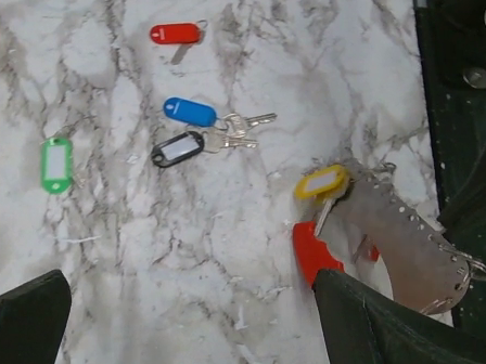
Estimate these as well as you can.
In this frame rotated by 180 degrees, is the black-tagged key located at (181,147) to the right or left of the yellow-tagged key located at (325,182)?
Right.

With the camera turned upside down around its lens axis, which side of the red clip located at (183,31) would the yellow-tagged key located at (325,182) be on, left or right?
Left.

